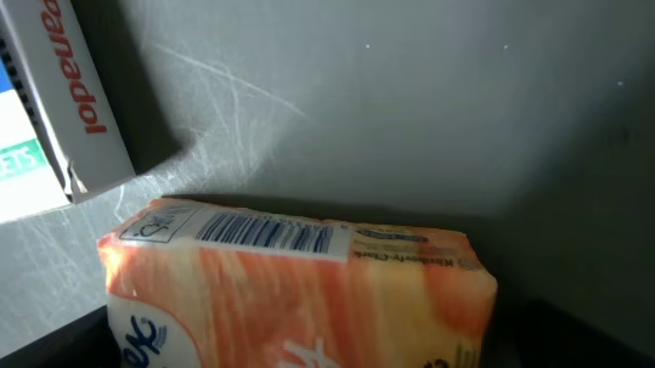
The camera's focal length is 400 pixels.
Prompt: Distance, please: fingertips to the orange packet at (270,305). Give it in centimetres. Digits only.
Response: 2.9

